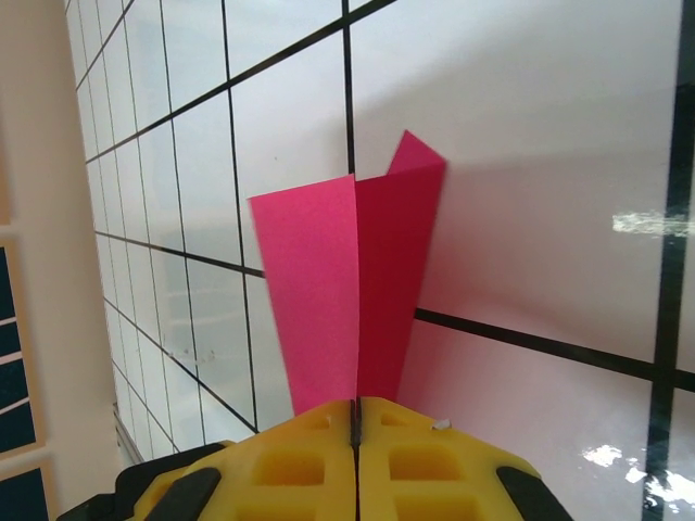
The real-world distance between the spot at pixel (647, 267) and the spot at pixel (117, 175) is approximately 0.50 m.
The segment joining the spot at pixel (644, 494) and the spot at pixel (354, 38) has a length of 0.15 m.
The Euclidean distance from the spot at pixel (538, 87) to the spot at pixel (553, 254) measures 0.04 m.
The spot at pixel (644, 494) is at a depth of 0.09 m.
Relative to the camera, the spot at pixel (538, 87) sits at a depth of 0.10 m.
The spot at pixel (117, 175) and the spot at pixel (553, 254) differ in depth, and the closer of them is the spot at pixel (553, 254).
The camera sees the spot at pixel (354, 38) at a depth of 0.15 m.
